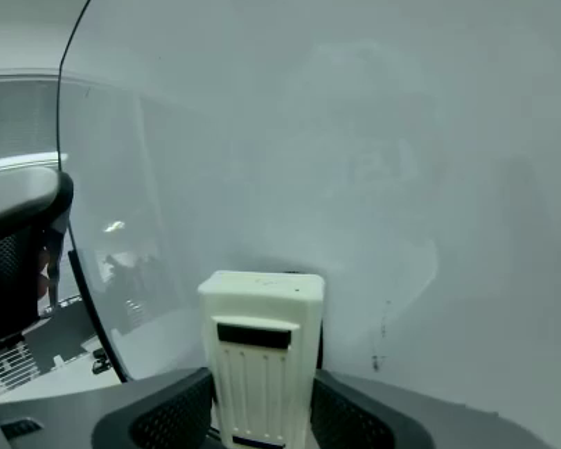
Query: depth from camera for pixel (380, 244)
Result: I'd estimate 8.9 cm.
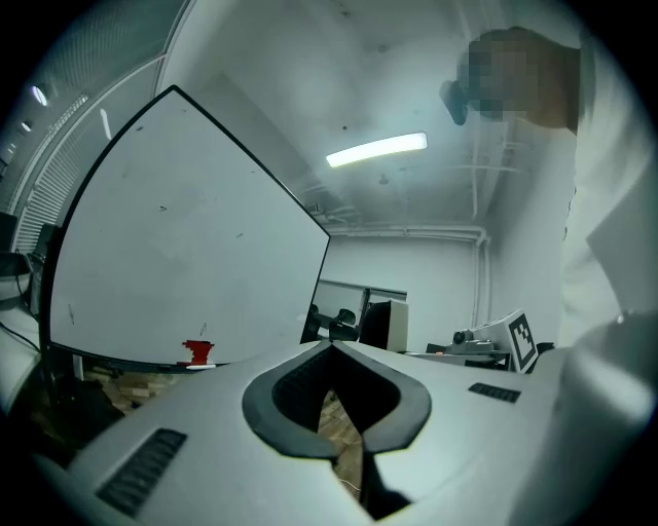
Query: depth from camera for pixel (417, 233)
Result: I'd estimate 244.9 cm.
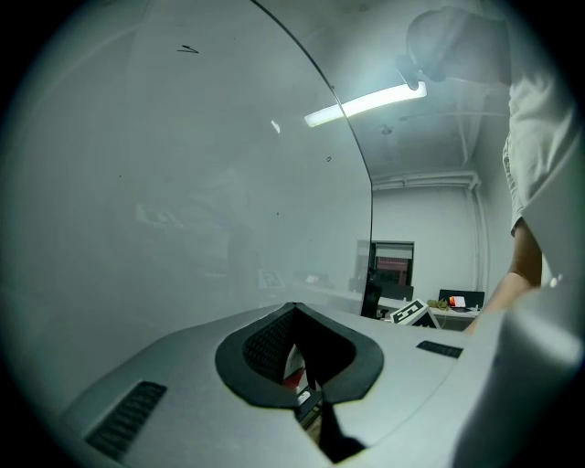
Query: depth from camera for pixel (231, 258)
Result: I'd estimate 11.7 cm.
